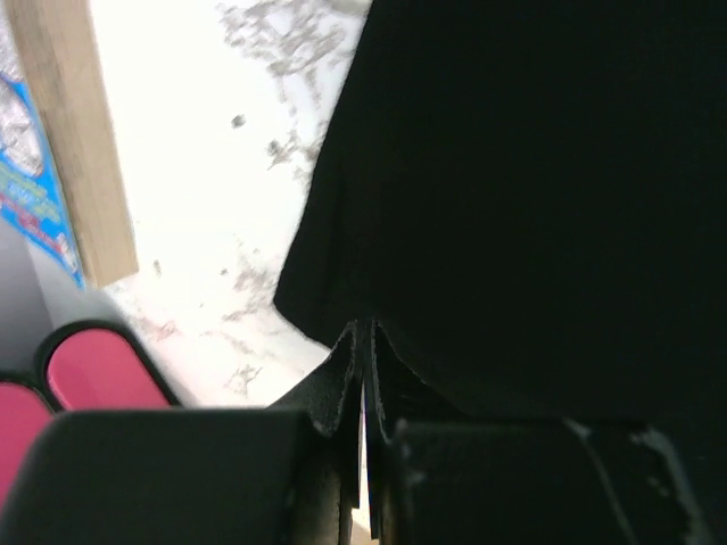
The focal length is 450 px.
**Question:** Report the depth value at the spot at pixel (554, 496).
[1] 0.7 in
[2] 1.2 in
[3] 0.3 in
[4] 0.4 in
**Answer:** [2] 1.2 in

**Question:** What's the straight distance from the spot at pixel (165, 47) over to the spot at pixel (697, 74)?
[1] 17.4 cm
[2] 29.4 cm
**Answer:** [1] 17.4 cm

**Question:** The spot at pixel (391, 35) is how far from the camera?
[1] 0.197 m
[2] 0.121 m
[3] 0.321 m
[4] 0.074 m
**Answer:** [2] 0.121 m

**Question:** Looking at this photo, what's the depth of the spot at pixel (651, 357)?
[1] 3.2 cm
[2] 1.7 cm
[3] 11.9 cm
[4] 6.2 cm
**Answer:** [3] 11.9 cm

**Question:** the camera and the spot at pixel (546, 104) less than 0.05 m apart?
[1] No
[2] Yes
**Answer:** [1] No

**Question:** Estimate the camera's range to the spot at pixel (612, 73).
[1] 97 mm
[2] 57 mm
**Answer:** [1] 97 mm

